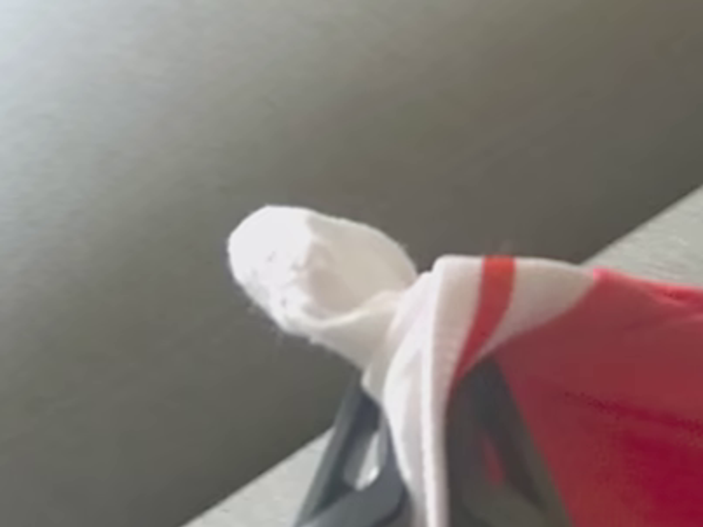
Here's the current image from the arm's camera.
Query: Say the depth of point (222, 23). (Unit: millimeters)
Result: Close to 420 millimeters.
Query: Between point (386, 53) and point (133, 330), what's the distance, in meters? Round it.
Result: 0.16 meters or so.
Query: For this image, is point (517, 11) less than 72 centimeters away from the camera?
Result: yep
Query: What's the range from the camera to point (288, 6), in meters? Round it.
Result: Depth: 0.41 meters.
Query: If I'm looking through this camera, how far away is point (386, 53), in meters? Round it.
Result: Its depth is about 0.37 meters.
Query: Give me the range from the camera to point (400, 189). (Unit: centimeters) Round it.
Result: It's 35 centimeters away.
